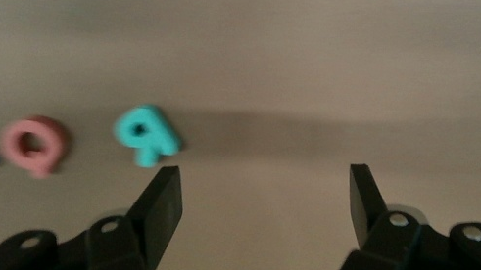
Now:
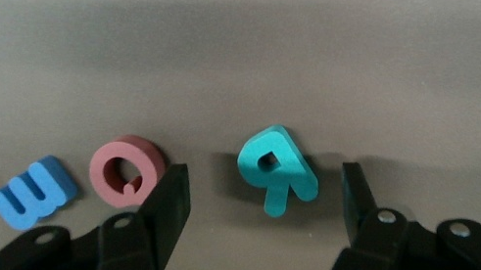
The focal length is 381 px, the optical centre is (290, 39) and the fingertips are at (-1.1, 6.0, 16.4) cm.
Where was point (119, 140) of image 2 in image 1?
[26, 119]
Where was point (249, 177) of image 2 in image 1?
[122, 140]
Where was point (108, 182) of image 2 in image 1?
[19, 151]
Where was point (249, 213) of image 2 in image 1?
[123, 164]
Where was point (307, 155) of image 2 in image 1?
[170, 124]
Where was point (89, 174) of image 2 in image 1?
[4, 146]
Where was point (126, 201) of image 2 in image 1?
[37, 164]
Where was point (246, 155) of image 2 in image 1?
[120, 125]
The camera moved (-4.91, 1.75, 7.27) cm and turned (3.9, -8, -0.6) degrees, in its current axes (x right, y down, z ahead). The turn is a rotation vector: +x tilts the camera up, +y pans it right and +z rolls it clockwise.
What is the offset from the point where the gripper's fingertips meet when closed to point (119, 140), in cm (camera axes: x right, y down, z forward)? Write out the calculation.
Same point in image 1: (26, 119)
Lens distortion: small, but the parallax is too slight for a reliable depth
Depth by eye ≈ 16.7 cm
Right of the camera = (x − centre x) × depth / focal length = (119 − 290) × 16.7 / 381 = -7.5 cm
Down from the camera = (y − centre y) × depth / focal length = (140 − 39) × 16.7 / 381 = 4.4 cm
Offset = (right, down, depth) − fingertips = (-7.5, 4.4, 16.7) − (-1.1, 6.0, 16.4) = (-6.4, -1.6, 0.3) cm
Is that point where the fingertips would close? no
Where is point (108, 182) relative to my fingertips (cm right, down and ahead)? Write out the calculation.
Same point in image 1: (19, 151)
Lens distortion: small, but the parallax is too slight for a reliable depth
Depth by eye ≈ 17.0 cm
Right of the camera = (x − centre x) × depth / focal length = (108 − 290) × 17.0 / 381 = -8.1 cm
Down from the camera = (y − centre y) × depth / focal length = (182 − 39) × 17.0 / 381 = 6.4 cm
Offset = (right, down, depth) − fingertips = (-8.1, 6.4, 17.0) − (-1.1, 6.0, 16.4) = (-7.0, 0.4, 0.6) cm
Is that point where the fingertips would close? no
